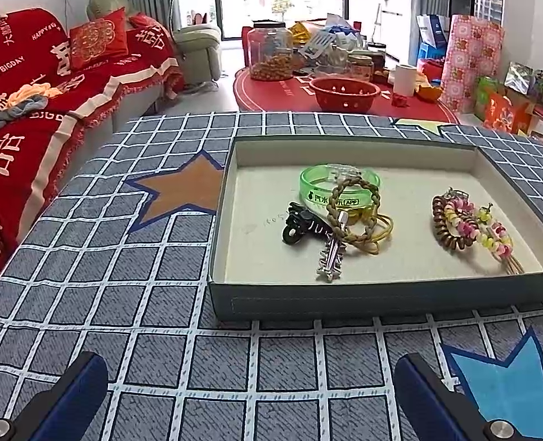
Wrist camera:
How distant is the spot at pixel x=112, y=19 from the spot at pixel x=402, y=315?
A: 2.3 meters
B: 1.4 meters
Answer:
A: 2.3 meters
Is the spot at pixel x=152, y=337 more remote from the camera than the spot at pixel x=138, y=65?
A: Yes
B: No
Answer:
B: No
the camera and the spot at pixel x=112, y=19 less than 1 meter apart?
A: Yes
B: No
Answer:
B: No
